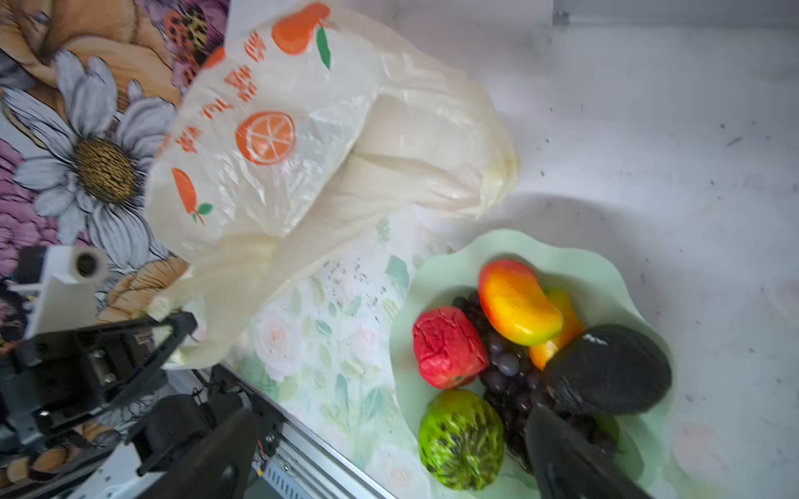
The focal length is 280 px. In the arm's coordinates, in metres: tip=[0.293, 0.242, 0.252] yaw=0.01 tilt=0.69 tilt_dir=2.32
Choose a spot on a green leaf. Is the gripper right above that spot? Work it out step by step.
Green leaf: pixel (320, 32)
Spot straight below the gripper: (490, 322)
Error right in the image ≈ -0.109 m
Error up in the image ≈ 0.230 m
Image right, in the arm's axes = (cos(yaw), sin(yaw)) = (cos(0.01), sin(0.01)) = (1.000, 0.010)
Image up, in the arm's axes = (-sin(yaw), cos(yaw)) = (-0.010, 1.000)
Move = error right × image right + error up × image up = -0.109 × (1.000, 0.010) + 0.230 × (-0.010, 1.000) = (-0.111, 0.229) m
New position = tip + move = (0.293, 0.242) + (-0.111, 0.229) = (0.182, 0.471) m
Length of the move = √((-0.111)² + 0.229²) = 0.254 m
Lined up (within 0.02 m)? 0.254 ≥ 0.02, so no
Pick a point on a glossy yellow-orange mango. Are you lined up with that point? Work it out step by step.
Glossy yellow-orange mango: pixel (517, 307)
Spot straight below the gripper: (490, 322)
Error right in the image ≈ 0.028 m
Error up in the image ≈ 0.021 m
Image right, in the arm's axes = (cos(yaw), sin(yaw)) = (cos(0.01), sin(0.01)) = (1.000, 0.010)
Image up, in the arm's axes = (-sin(yaw), cos(yaw)) = (-0.010, 1.000)
Move = error right × image right + error up × image up = 0.028 × (1.000, 0.010) + 0.021 × (-0.010, 1.000) = (0.028, 0.021) m
New position = tip + move = (0.293, 0.242) + (0.028, 0.021) = (0.321, 0.263) m
Length of the move = √(0.028² + 0.021²) = 0.035 m
Lined up (within 0.02 m)? 0.035 ≥ 0.02, so no
